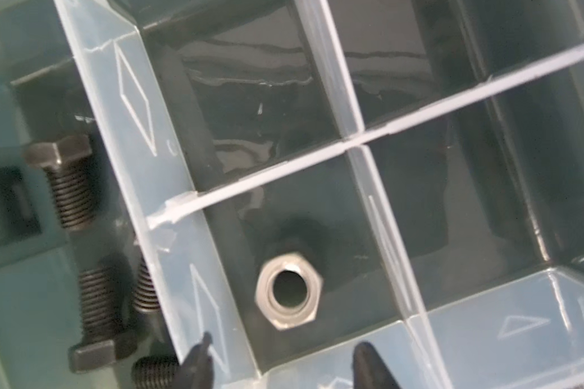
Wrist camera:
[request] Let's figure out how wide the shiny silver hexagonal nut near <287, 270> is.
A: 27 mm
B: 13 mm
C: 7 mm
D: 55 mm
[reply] A
